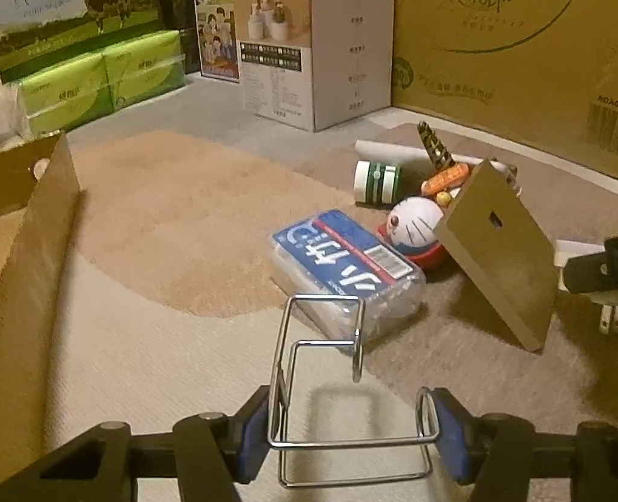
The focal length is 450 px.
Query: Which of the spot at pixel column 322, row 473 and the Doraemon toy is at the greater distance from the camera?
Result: The Doraemon toy.
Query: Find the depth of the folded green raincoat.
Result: Not found.
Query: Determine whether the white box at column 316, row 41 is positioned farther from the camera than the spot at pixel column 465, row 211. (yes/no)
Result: Yes.
